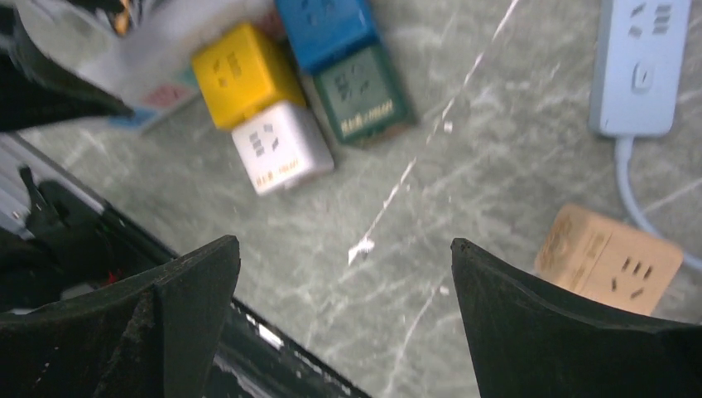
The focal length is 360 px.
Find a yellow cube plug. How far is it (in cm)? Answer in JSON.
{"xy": [247, 79], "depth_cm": 26.5}
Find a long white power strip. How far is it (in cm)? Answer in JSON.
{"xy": [641, 24], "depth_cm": 23.4}
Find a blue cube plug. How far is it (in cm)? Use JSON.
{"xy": [329, 25], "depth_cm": 24.3}
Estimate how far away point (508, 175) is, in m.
0.293
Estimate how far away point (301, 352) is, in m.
0.365
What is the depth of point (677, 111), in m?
0.259
